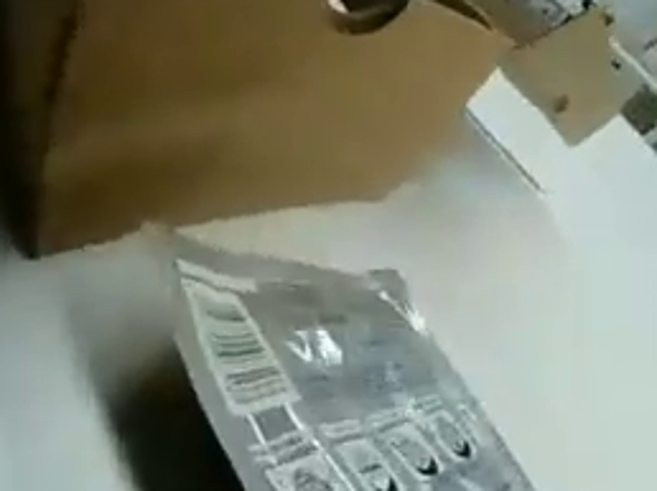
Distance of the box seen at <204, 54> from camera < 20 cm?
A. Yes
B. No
A
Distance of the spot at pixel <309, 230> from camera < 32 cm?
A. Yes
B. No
A
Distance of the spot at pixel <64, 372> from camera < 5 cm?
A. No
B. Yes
A
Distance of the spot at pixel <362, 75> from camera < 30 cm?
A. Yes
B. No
A
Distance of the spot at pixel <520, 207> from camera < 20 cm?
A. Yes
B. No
B
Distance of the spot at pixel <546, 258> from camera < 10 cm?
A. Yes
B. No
B
